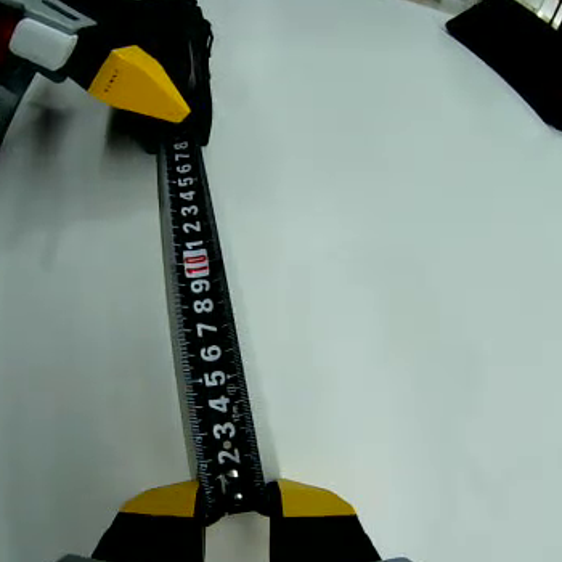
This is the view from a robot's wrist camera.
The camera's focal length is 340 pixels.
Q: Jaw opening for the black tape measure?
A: 2.3 centimetres
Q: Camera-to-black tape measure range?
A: 12.0 centimetres
